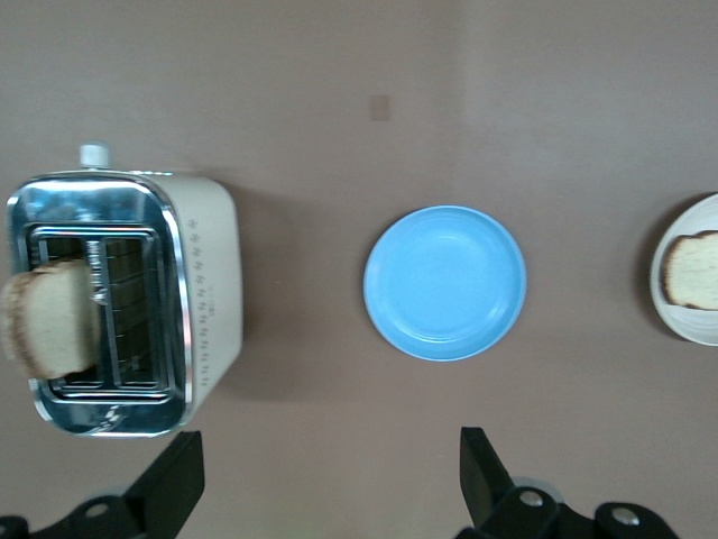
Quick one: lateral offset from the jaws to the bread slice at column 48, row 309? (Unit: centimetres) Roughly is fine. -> Left: 25 centimeters
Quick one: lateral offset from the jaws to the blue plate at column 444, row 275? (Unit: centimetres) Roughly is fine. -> Right: 11 centimeters
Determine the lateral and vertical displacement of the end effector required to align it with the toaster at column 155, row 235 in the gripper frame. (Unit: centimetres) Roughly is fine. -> Left: 17 centimeters, up: 8 centimeters
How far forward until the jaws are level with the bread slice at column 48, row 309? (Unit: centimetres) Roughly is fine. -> About 20 centimeters
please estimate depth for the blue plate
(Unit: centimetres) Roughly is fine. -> About 55 centimeters
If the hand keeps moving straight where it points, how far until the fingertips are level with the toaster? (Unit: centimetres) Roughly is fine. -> About 21 centimeters
